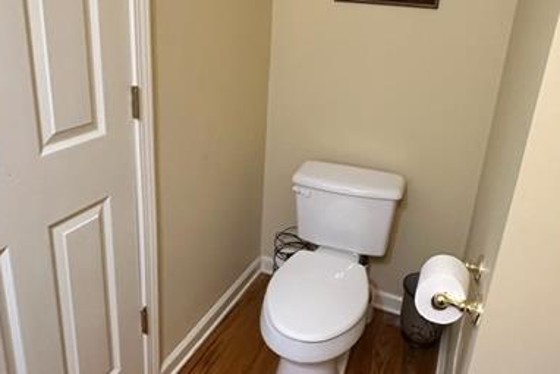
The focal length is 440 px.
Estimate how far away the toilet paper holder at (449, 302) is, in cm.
87.1
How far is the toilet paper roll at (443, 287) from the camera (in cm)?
89.1
